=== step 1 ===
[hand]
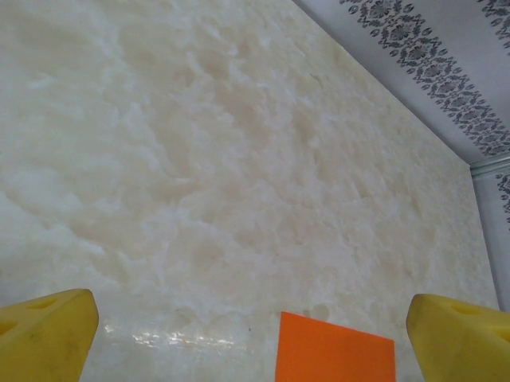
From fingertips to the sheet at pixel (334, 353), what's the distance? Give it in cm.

27.0 cm.

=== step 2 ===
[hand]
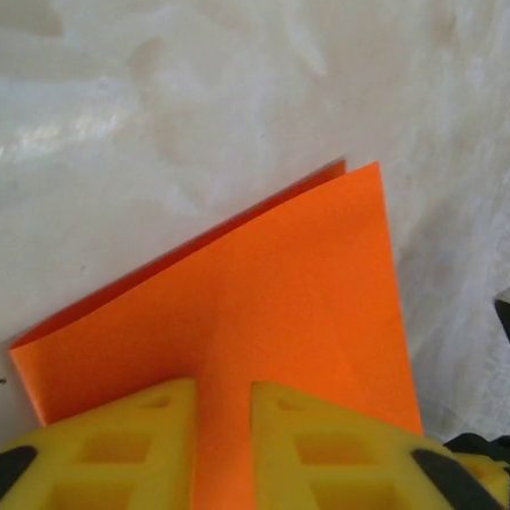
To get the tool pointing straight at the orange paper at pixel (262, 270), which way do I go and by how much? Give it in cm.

0.9 cm right, 1.8 cm up.

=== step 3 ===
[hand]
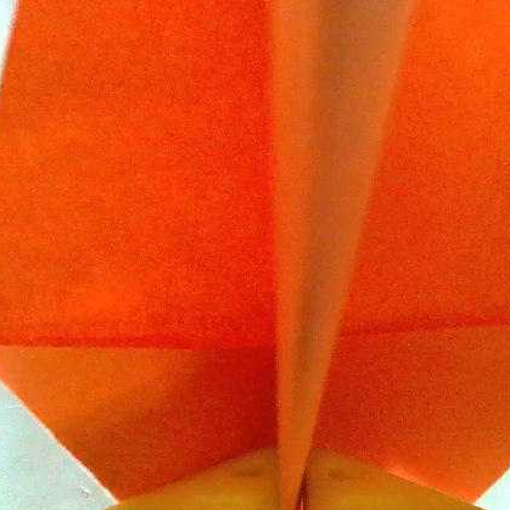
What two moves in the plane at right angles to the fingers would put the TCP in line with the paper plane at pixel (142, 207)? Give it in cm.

2.6 cm left, 5.0 cm up.

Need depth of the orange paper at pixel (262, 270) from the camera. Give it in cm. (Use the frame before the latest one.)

10.6 cm.

